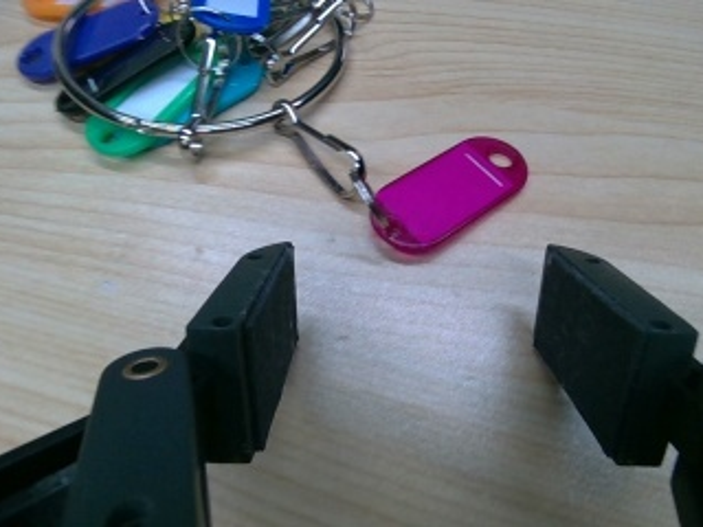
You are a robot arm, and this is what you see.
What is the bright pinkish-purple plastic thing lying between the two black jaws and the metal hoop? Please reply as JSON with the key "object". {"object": "key tag"}
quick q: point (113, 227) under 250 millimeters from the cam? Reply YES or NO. YES
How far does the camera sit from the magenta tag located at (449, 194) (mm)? 124 millimeters
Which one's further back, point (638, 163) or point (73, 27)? Point (73, 27)
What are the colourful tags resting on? They are resting on a light surface with a wood-grain look.
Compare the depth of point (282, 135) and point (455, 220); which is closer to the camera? Point (455, 220)
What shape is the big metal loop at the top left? It is round, like a hoop.
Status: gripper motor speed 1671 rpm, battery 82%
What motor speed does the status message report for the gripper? The reported gripper motor speed is 1671 rpm.
